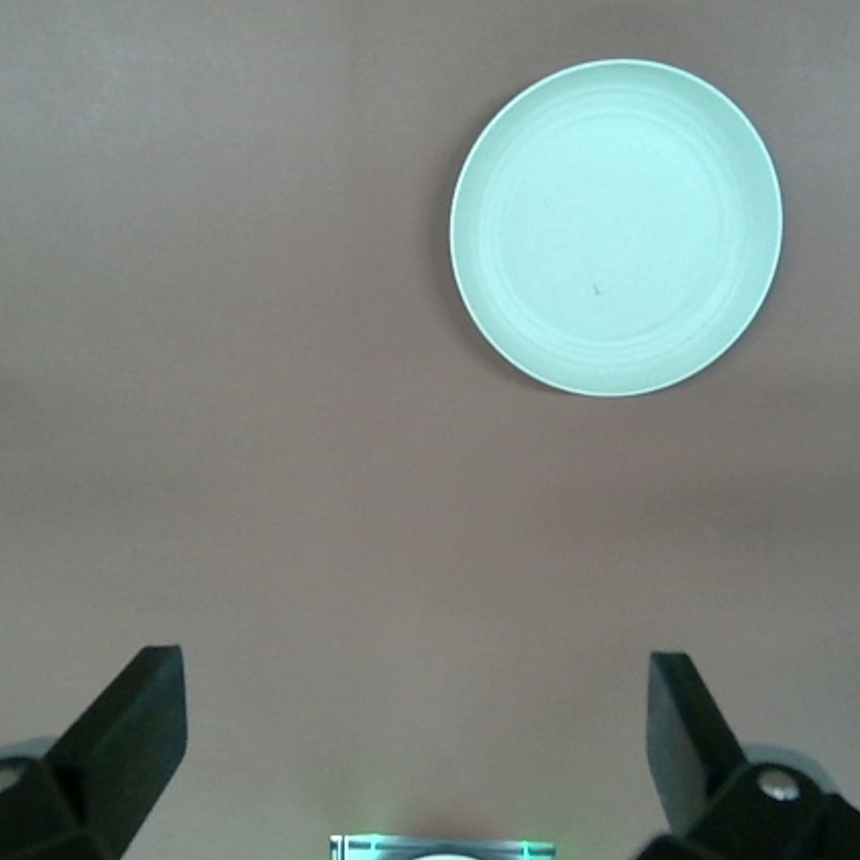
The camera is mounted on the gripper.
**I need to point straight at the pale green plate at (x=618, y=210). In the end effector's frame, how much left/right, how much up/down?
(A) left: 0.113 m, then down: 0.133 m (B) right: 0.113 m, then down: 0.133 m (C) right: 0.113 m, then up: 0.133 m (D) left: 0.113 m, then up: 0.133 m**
(C)

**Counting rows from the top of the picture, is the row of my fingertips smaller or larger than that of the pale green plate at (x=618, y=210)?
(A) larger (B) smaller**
(A)

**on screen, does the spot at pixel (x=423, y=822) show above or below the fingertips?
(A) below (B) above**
(A)

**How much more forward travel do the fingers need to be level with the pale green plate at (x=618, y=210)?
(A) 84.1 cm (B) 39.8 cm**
(B)

